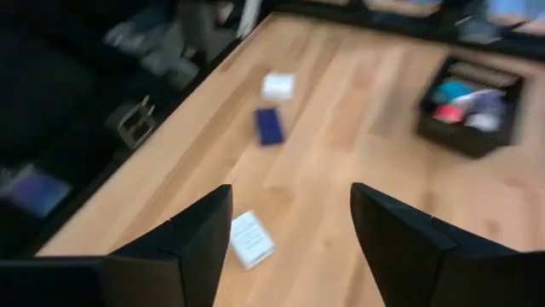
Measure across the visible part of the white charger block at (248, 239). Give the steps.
Physical size ≈ 3.6 cm
Endpoints: (234, 249), (264, 229)
Apparent size = √((264 - 234)² + (249 - 229)²) = 36 px
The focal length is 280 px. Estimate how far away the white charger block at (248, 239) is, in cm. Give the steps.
Distance = focal length · physical size / apparent size = 280 · 3.6 / 36 = 28.0 cm
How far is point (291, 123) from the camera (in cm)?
41.1
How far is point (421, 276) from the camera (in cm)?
6.5
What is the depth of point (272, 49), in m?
0.54
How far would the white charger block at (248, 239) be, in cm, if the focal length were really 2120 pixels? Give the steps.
Distance = focal length · physical size / apparent size = 2120 · 3.6 / 36 = 212.0 cm
